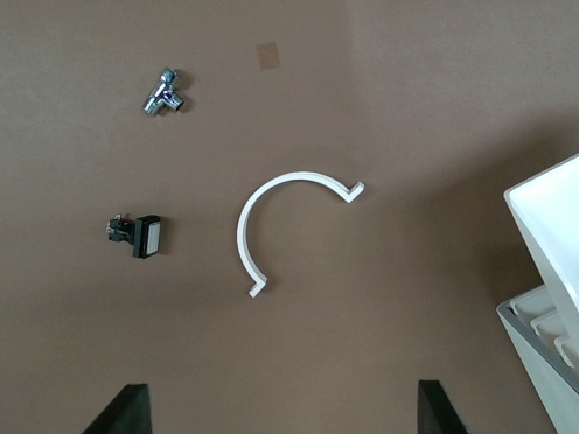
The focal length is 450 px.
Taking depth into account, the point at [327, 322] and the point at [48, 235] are 38.6 cm apart.
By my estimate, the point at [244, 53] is 54.8 cm from the camera.
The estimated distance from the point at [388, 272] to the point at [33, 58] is 51.6 cm.
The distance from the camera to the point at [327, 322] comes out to 60.3 cm.
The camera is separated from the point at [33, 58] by 56.9 cm.
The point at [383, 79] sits 54.1 cm from the camera.
